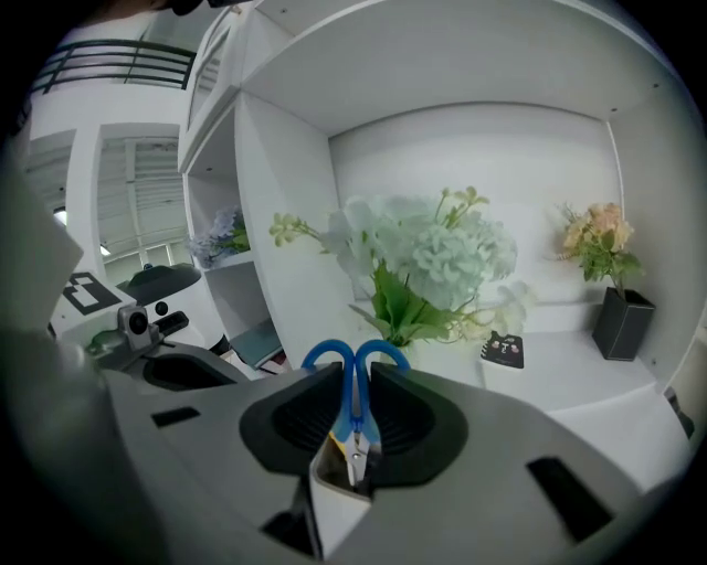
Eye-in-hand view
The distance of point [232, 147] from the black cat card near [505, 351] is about 67 centimeters.
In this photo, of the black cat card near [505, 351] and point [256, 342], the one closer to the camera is the black cat card near [505, 351].
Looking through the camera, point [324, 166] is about 31 centimeters away.
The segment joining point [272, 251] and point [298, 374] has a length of 18 centimeters.
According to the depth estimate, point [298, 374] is 9 centimeters from the camera.
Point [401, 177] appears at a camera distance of 31 centimeters.
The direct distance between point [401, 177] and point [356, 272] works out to 31 centimeters.
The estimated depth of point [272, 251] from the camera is 22 centimeters.
